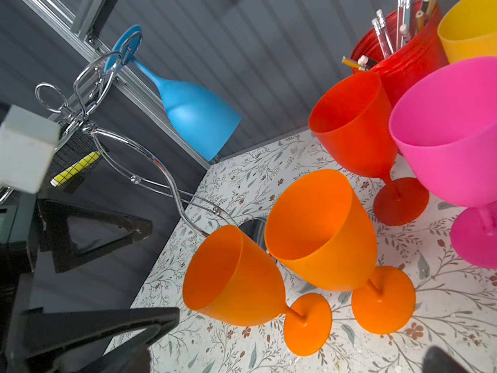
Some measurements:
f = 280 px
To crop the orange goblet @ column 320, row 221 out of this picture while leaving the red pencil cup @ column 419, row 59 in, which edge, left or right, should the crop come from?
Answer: left
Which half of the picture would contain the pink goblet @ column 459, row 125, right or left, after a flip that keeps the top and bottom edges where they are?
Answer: left
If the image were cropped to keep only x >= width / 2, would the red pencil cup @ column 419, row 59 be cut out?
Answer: no
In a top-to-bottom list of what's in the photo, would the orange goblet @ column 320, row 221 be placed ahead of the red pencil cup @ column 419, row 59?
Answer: no
